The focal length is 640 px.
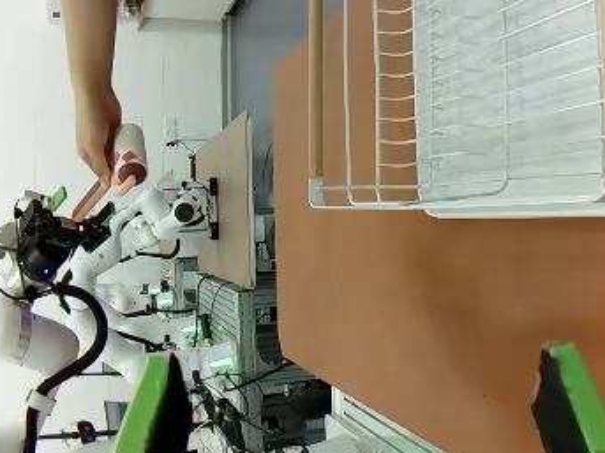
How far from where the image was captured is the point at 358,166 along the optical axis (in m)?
0.883

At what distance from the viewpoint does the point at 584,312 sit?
0.461 meters

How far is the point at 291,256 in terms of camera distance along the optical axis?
118.7 centimetres

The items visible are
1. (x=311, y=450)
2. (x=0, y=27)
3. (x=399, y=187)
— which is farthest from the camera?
(x=0, y=27)

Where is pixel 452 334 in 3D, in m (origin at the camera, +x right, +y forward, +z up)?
(0.157, 0.654, -0.114)

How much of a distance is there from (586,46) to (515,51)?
0.306 ft

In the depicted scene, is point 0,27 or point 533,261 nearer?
point 533,261

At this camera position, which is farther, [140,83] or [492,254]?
[140,83]

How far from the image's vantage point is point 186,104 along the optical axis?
14.320 ft

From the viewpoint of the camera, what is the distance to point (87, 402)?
12.403ft

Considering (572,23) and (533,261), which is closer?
(572,23)

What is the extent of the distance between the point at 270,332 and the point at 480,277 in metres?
1.798

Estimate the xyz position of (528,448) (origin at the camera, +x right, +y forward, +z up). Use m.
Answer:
(0.201, 0.530, -0.204)

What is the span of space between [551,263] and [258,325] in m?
1.886

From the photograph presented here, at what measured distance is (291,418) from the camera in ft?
8.304

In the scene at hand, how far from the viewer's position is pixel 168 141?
4.295m

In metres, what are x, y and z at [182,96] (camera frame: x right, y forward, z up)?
(-0.847, 4.352, 0.902)

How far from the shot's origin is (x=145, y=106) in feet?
13.951

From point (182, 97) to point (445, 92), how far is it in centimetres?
390.1

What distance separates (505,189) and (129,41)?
4118 millimetres

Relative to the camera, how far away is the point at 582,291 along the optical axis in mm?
463

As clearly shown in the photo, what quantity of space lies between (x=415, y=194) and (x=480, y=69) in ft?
0.606

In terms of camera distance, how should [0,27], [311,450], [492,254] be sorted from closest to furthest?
[492,254] → [311,450] → [0,27]
